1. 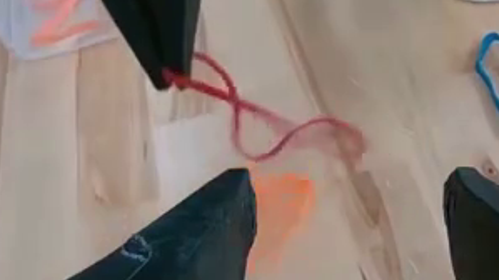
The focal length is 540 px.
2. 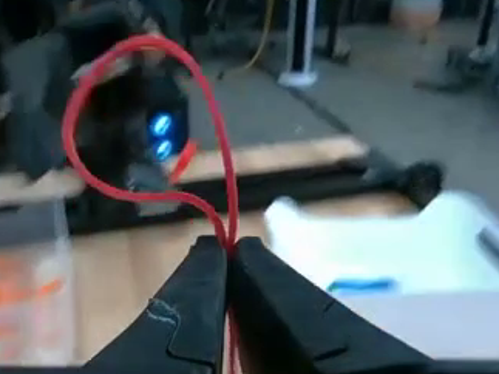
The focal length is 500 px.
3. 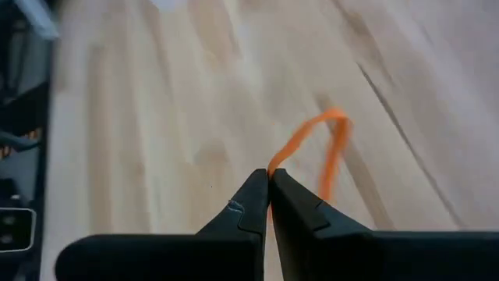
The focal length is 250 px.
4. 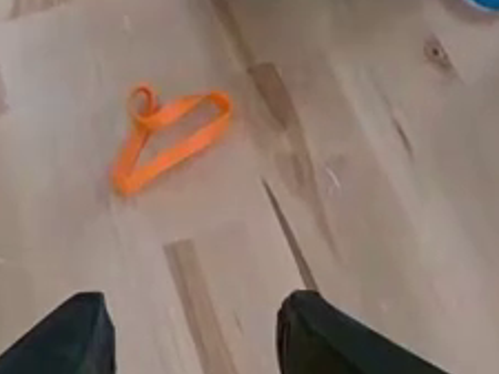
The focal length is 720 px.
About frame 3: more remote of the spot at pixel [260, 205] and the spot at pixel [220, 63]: the spot at pixel [220, 63]
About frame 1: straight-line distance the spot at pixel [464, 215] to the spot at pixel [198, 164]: 22 centimetres
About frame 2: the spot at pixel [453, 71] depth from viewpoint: 424 centimetres
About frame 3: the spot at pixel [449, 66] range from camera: 19 centimetres
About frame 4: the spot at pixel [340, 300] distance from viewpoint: 26 centimetres
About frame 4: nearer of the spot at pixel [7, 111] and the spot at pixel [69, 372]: the spot at pixel [69, 372]
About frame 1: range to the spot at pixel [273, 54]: 35 centimetres
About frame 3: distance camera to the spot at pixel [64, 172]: 30 centimetres
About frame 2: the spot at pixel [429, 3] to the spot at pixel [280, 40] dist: 151 centimetres
